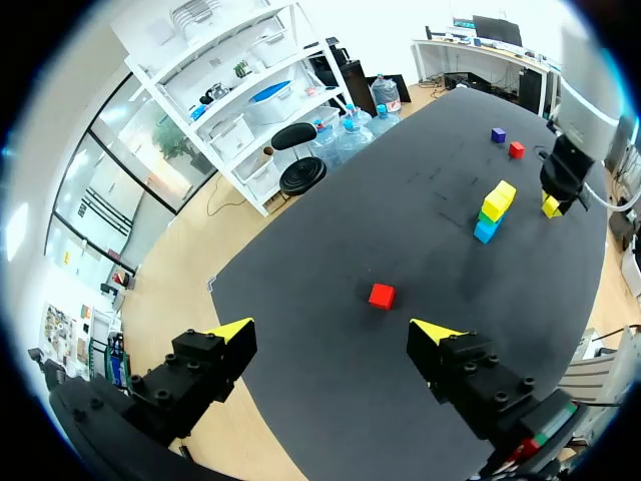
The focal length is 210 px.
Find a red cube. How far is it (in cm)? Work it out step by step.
Pixel: (382, 296)
Edge pixels: (378, 308), (385, 284)
Span in the image = sqrt((385 - 378)^2 + (308 - 284)^2) = 25 px
True span: about 3.6 cm
Distance from the camera = focal length * true span / span in the image = 210 * 3.6 / 25 = 30.2 cm
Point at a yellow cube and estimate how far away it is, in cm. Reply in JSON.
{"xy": [495, 204], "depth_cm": 23.2}
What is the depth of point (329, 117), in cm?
148.6
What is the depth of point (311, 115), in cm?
163.1
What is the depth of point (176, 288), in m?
1.805
